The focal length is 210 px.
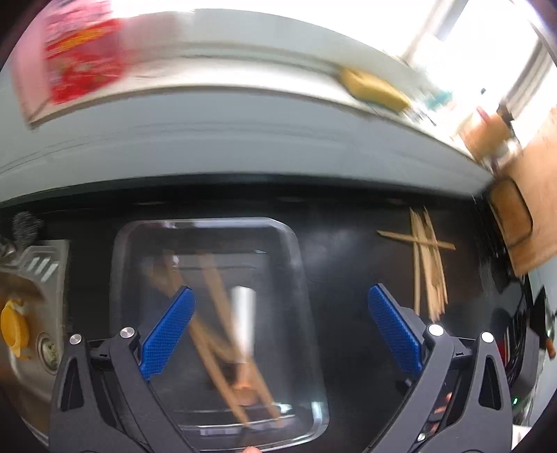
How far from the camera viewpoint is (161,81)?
15.7cm

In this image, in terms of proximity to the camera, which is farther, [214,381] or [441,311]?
[441,311]

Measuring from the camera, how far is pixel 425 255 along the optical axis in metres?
0.372

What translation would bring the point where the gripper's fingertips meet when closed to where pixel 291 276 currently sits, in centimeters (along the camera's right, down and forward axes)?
(1.8, 2.9, 16.0)

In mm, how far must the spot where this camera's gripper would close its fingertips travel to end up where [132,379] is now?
99

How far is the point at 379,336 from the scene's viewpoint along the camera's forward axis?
0.909ft

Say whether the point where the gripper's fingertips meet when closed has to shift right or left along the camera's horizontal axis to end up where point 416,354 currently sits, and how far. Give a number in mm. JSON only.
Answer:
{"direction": "right", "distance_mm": 51}

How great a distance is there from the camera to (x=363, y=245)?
34.8cm

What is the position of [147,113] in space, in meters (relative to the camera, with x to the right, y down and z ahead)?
(-0.138, -0.122, 0.171)

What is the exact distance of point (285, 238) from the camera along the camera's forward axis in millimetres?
267

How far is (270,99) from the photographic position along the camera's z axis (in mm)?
195

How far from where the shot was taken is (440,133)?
0.286m

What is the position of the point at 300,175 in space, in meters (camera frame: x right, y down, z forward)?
(0.034, -0.081, 0.316)

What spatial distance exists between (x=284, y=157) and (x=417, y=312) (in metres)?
0.349

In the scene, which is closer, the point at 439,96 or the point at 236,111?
the point at 236,111

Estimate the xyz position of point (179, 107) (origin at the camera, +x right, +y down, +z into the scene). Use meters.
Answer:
(-0.102, -0.125, 0.178)

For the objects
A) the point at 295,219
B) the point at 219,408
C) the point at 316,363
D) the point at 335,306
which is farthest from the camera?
the point at 295,219

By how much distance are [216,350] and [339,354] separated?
0.542 feet

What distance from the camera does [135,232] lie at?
0.722 ft

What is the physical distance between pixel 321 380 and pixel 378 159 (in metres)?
0.337

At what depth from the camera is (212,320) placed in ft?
0.778

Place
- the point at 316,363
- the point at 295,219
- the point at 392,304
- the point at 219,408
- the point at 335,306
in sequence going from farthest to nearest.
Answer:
the point at 295,219 > the point at 335,306 > the point at 316,363 > the point at 219,408 > the point at 392,304

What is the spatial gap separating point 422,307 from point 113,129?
1.794ft

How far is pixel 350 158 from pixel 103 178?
0.365 meters

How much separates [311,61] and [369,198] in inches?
10.78

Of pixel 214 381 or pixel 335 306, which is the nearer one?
pixel 214 381

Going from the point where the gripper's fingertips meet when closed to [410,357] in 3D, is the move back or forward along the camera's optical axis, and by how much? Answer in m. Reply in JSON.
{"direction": "back", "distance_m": 0.071}
